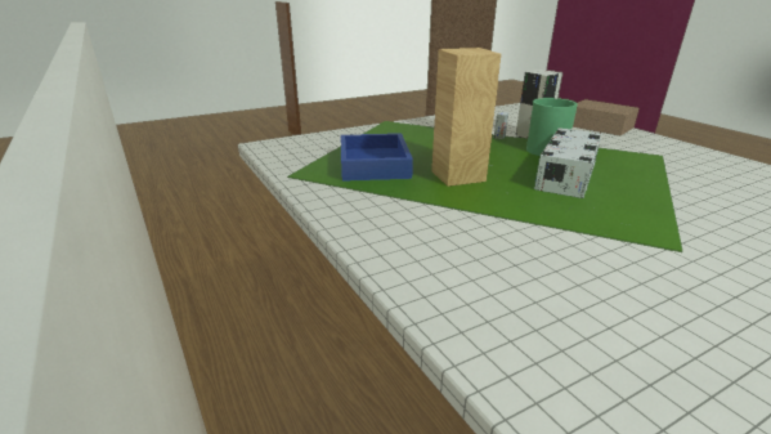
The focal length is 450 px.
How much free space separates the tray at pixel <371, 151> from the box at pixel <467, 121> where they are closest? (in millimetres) 38 mm
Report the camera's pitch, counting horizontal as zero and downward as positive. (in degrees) 26°
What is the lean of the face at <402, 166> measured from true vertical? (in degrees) 1°
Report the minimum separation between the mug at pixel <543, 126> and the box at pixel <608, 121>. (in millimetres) 130 mm
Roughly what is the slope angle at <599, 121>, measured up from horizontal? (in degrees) 90°
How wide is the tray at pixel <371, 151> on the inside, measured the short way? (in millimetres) 99 mm
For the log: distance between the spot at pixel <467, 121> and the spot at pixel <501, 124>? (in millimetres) 281 mm
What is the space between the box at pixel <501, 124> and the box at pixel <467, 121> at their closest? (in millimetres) 194 mm
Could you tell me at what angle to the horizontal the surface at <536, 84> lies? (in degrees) 90°
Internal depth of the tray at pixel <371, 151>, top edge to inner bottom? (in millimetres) 26 mm
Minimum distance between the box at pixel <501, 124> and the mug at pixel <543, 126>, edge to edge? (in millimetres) 61 mm
